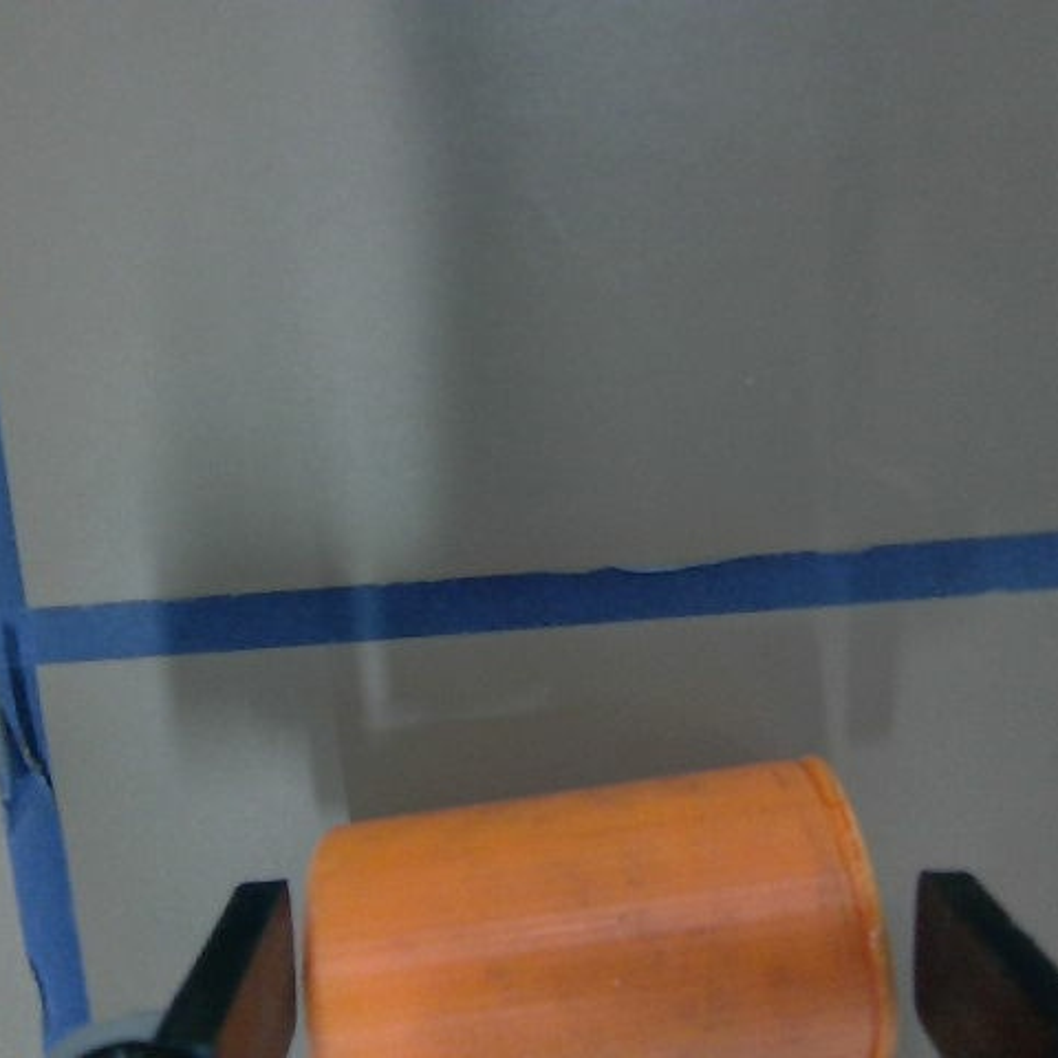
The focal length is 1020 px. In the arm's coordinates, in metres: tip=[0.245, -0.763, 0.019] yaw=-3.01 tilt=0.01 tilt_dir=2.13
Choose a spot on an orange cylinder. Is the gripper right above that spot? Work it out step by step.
Orange cylinder: pixel (598, 929)
Where the gripper would land: (594, 899)
Gap right in the picture: about 0.000 m
Gap up in the picture: about 0.004 m
Picture right, in the arm's axes = (cos(yaw), sin(yaw)) = (cos(-3.01), sin(-3.01)) = (-0.991, -0.131)
Picture up, in the arm's axes = (-sin(yaw), cos(yaw)) = (0.131, -0.991)
Move = gap right * picture right + gap up * picture up = 0.000 * (-0.991, -0.131) + 0.004 * (0.131, -0.991) = (0.001, -0.004) m
Goal = tip + move = (0.245, -0.763) + (0.001, -0.004) = (0.246, -0.767) m
Distance to move = sqrt(0.001^2 + (-0.004)^2) = 0.004 m
Lined up (within 0.02 m)? 0.004 < 0.02, so yes
